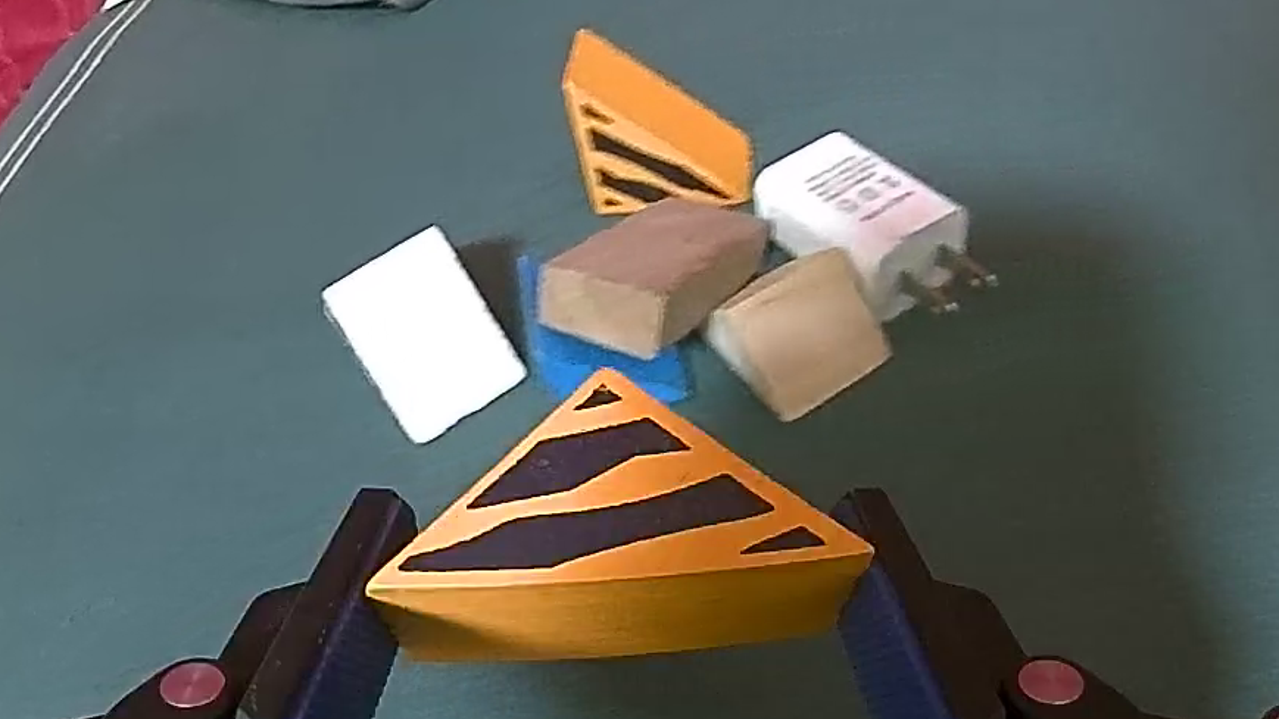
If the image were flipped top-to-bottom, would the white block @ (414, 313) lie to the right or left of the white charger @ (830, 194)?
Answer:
Left
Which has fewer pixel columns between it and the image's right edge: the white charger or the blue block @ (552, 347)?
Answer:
The white charger
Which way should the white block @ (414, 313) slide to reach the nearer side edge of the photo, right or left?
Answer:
Left
